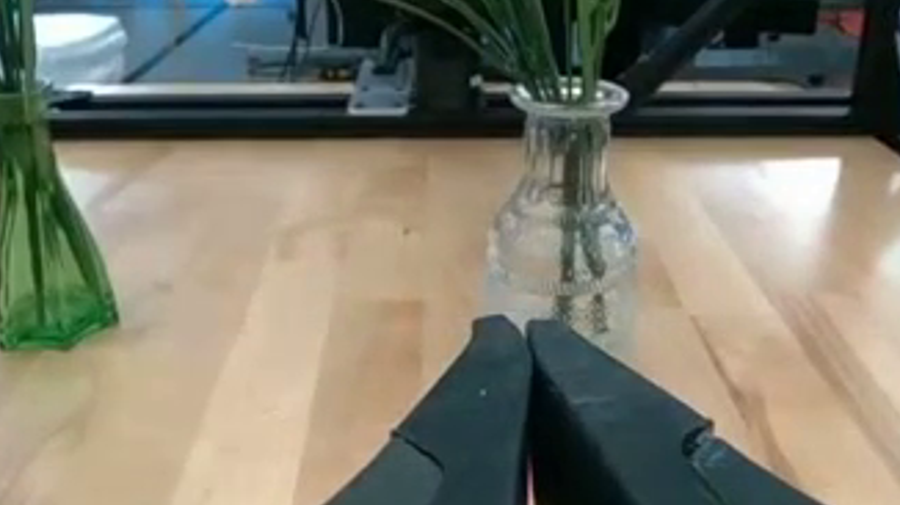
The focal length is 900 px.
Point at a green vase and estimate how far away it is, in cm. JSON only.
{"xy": [48, 285], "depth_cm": 43.6}
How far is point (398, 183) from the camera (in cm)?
64.9
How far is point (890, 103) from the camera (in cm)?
73.0
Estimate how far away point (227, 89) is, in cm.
84.6
